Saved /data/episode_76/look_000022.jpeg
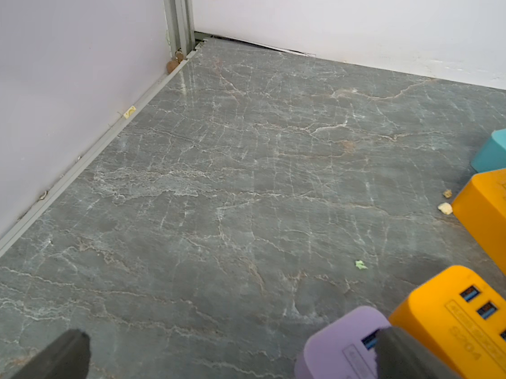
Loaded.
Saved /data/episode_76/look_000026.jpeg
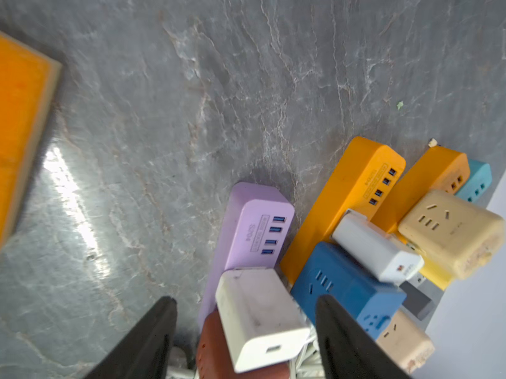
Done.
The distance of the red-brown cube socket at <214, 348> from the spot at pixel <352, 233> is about 14.6 centimeters.
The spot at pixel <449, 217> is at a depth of 21.4 centimeters.
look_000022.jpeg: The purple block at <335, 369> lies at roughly 15.1 centimeters from the camera.
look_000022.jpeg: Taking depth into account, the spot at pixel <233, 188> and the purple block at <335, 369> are 14.8 centimeters apart.
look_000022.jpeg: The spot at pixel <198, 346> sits 18.3 centimeters from the camera.
